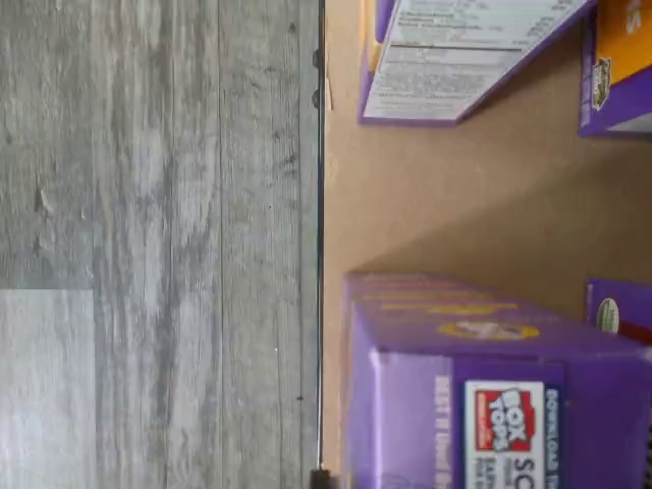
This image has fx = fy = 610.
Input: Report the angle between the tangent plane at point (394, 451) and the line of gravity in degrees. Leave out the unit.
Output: 87
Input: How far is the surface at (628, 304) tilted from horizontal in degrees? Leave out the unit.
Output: 88
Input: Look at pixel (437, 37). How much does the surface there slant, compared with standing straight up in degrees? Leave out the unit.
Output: 0
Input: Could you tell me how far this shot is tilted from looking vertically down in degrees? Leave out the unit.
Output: 3
